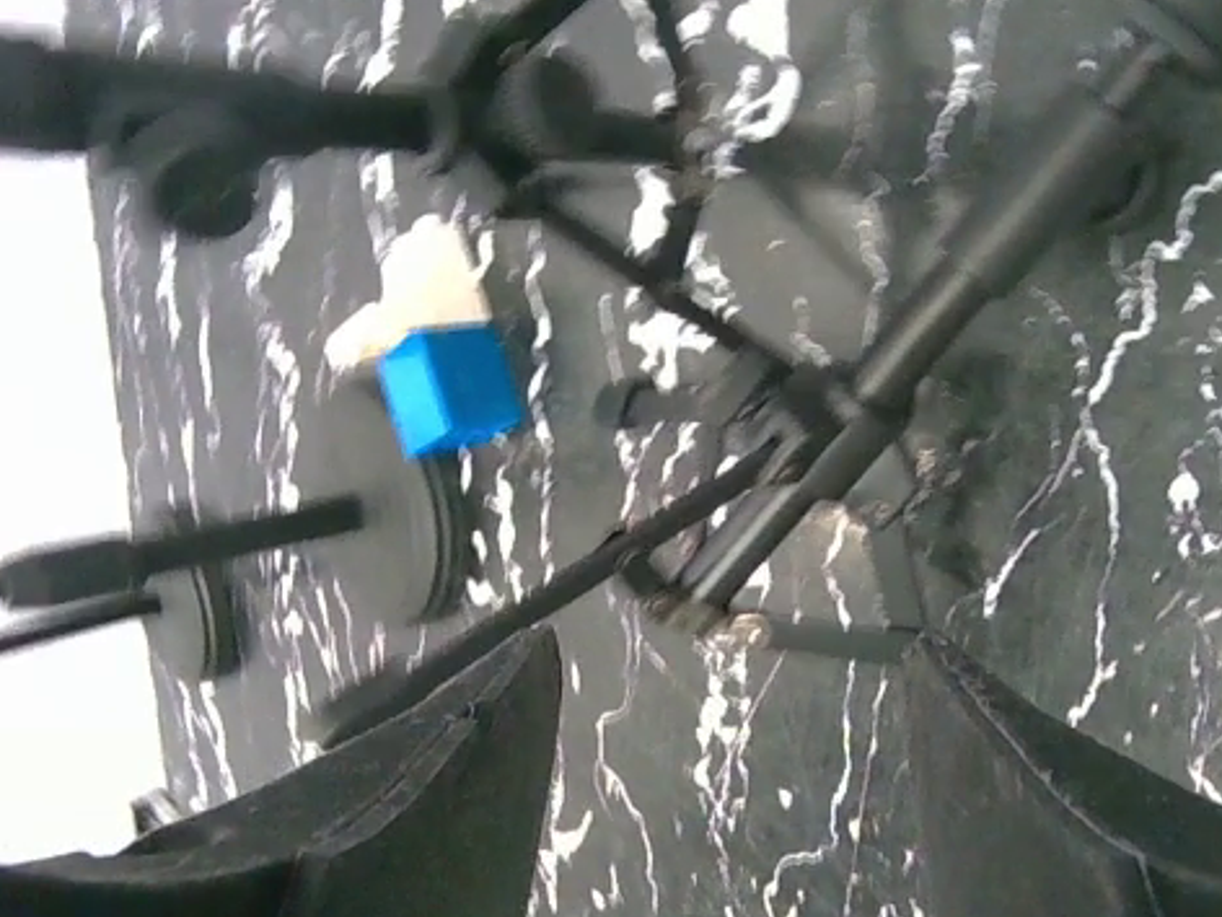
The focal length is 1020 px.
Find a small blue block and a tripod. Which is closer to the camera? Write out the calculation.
Small blue block: at (446, 379), depth ≈ 35.7 cm
Tripod: at (506, 102), depth ≈ 20.9 cm
Compare the depths: 20.9 < 35.7
Closer: tripod
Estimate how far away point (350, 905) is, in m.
0.071
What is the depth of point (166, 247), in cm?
55.5
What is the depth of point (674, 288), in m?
0.253
